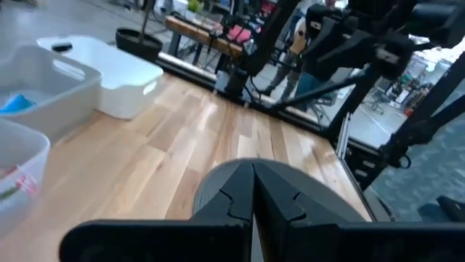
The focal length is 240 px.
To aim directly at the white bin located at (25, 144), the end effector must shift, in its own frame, down.
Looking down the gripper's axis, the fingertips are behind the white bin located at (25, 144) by 130 millimeters.
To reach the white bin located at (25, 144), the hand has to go left.
